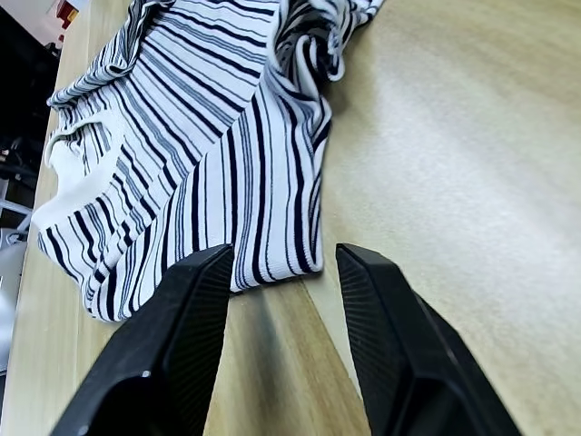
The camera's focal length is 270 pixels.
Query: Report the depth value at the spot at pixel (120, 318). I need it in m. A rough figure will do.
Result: 0.16 meters
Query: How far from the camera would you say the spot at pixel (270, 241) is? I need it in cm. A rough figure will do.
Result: 12 centimeters
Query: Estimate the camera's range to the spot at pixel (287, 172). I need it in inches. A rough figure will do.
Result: 5 inches
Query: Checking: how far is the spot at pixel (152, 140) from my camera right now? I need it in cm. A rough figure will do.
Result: 20 centimeters
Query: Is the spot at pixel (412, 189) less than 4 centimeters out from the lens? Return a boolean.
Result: false
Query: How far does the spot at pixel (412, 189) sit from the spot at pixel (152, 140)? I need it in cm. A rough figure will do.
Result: 18 centimeters
